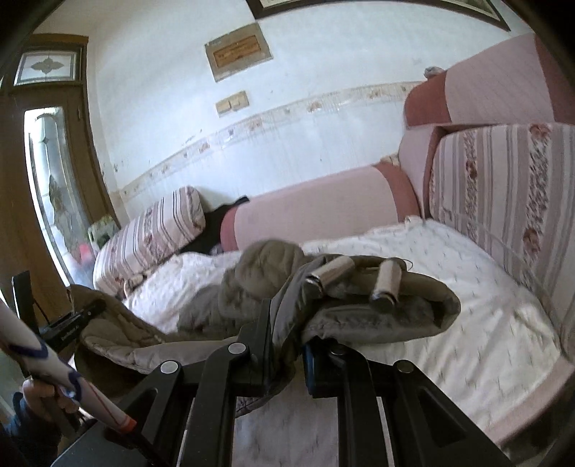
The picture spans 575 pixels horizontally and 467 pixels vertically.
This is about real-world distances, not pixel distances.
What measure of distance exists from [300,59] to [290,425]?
1282mm

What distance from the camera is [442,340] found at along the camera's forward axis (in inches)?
11.06

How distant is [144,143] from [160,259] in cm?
75.1

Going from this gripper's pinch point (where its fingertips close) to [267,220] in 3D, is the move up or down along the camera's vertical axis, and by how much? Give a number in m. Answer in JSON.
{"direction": "up", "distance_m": 0.138}

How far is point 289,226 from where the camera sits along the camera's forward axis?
0.843 meters

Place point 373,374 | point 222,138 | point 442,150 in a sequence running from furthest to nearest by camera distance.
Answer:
1. point 222,138
2. point 442,150
3. point 373,374

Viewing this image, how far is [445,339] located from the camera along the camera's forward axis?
0.915 ft

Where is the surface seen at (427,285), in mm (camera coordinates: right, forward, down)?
(58, 76, 16)

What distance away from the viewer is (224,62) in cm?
82.7

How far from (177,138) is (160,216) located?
0.466m

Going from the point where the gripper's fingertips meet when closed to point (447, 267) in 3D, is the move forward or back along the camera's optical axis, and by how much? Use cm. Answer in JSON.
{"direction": "forward", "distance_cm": 31.5}

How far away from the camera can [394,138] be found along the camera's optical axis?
0.886m

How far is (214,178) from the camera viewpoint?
111.1 cm

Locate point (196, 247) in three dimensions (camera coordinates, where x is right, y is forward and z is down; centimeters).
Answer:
(-42.9, 101.7, 0.5)

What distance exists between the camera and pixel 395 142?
895 millimetres

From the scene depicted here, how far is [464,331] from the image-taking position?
27.0 cm

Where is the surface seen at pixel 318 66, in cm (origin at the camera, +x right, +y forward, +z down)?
(16.3, 79.8, -86.0)

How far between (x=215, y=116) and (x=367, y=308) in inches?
47.19

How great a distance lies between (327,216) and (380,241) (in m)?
0.221

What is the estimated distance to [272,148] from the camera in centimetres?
101.1

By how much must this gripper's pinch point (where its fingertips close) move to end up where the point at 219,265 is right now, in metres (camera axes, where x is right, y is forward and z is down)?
(-0.274, 0.766, 0.041)

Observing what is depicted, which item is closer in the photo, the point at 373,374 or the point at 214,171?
the point at 373,374

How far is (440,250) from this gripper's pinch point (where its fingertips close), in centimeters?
58.2

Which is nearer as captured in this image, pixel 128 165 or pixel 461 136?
pixel 461 136

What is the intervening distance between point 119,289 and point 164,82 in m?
1.196

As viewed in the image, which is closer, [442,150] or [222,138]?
[442,150]

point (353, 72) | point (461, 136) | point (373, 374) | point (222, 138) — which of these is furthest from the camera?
point (222, 138)
